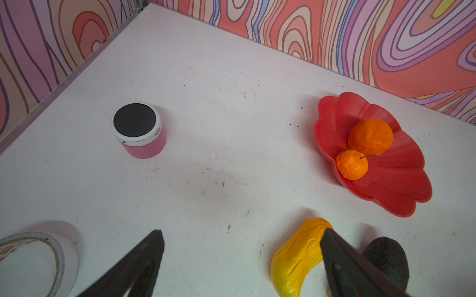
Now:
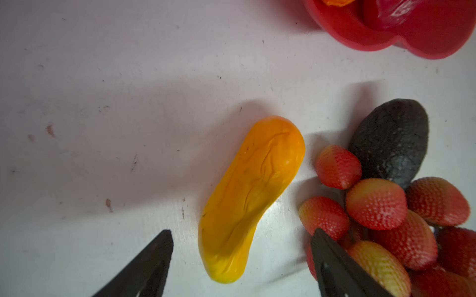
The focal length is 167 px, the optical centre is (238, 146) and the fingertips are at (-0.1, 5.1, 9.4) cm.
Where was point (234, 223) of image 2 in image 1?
[298, 260]
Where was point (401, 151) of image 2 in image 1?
[390, 264]
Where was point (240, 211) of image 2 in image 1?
[302, 254]
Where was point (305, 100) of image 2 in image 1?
[334, 219]
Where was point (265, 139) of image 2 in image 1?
[317, 224]
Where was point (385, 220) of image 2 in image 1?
out of view
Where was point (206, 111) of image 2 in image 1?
[284, 203]
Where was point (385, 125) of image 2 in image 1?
[380, 247]
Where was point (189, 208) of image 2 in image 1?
[264, 252]
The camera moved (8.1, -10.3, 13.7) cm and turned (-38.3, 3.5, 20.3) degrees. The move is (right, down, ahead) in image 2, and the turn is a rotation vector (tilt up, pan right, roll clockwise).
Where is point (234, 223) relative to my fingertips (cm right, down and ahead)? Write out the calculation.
Same point in image 1: (298, 260)
Lens distortion: small
Corrected for the turn = (298, 260) rotated by (38.3, -3.5, -20.3) degrees = (291, 115)
Disparity in y = 115 − 223 = -108 px
Pixels from centre = 115 − 146 = -31 px
Depth = (focal length × move down − pixels from centre × move ahead) / disparity = (167 × (-10.3) − (-31) × 13.7) / (-108) = (-1720.1 − (-424.7)) / (-108) = -1295.4 / (-108) = 12.0 cm
Right of the camera ≈ -0.3 cm
Down from the camera ≈ 5.2 cm
Offset = (right, down, depth) − fingertips = (-0.3, 5.2, 12.0) − (-0.1, 5.1, 9.4) = (-0.2, 0.1, 2.6) cm
If I closed now, would that point be between the fingertips? no
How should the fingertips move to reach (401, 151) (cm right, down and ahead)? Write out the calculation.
Same point in image 1: (390, 264)
Lens distortion: small, but non-square pixels can throw off triangulation
Depth ≈ 13.2 cm
Right of the camera = (x − centre x) × depth / focal length = (401 − 238) × 13.2 / 167 = 12.9 cm
Down from the camera = (y − centre y) × depth / focal length = (151 − 146) × 13.2 / 167 = 0.4 cm
Offset = (right, down, depth) − fingertips = (12.9, 0.4, 13.2) − (-0.1, 5.1, 9.4) = (13.0, -4.7, 3.8) cm
If I closed now, would that point be between the fingertips? no
